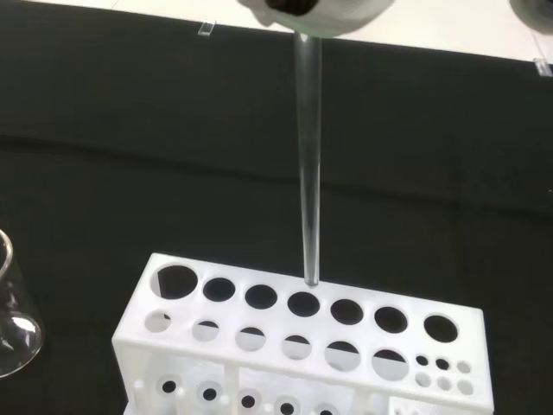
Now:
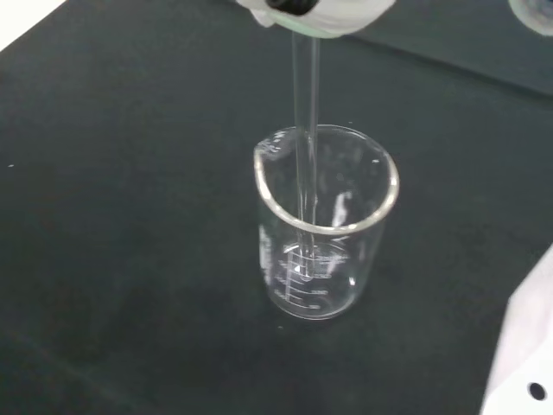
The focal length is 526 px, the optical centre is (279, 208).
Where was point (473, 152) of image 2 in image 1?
[147, 217]
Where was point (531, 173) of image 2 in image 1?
[190, 225]
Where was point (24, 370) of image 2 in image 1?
out of view
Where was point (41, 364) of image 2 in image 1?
out of view
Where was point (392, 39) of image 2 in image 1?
[92, 138]
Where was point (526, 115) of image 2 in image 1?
[193, 181]
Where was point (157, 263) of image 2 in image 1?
out of view
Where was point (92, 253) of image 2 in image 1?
out of view
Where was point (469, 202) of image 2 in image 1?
[139, 256]
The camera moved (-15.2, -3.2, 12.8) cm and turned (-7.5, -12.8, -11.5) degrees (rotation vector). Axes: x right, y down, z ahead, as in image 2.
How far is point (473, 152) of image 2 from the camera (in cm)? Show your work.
In image 1: (147, 217)
Lens distortion: small
Corrected for the turn = (147, 217) rotated by (7.5, 12.8, 11.5) degrees = (274, 134)
Parallax in x = 274 - 473 = -199 px
Pixels from centre = 274 - 279 = -5 px
Depth = (focal length × move right - pixels from centre × move ahead) / parallax = (526 × (-15.2) - (-5) × 12.8) / (-199) = (-7995.2 - (-64)) / (-199) = -7931.2 / (-199) = 39.9 cm
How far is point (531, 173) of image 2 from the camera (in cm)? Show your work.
In image 1: (190, 225)
Lens distortion: small
Corrected for the turn = (190, 225) rotated by (7.5, 12.8, 11.5) degrees = (313, 150)
Parallax in x = 313 - 531 = -218 px
Pixels from centre = 313 - 279 = 34 px
Depth = (focal length × move right - pixels from centre × move ahead) / parallax = (526 × (-15.2) - 34 × 12.8) / (-218) = (-7995.2 - 435.2) / (-218) = -8430.4 / (-218) = 38.7 cm
